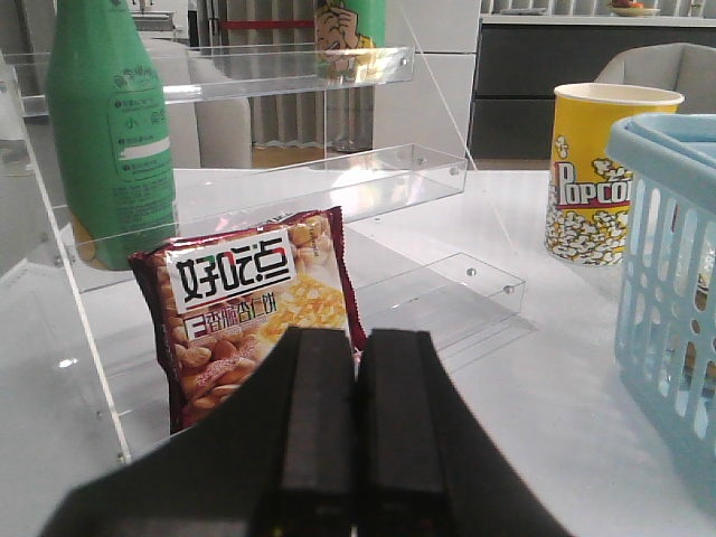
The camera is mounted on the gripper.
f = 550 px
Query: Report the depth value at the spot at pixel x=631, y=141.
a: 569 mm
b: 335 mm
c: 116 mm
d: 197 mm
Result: b
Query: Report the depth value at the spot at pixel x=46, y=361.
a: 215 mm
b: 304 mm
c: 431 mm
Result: c
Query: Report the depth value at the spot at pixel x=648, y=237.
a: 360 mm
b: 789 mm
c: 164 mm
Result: a
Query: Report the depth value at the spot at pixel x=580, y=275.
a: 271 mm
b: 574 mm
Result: b
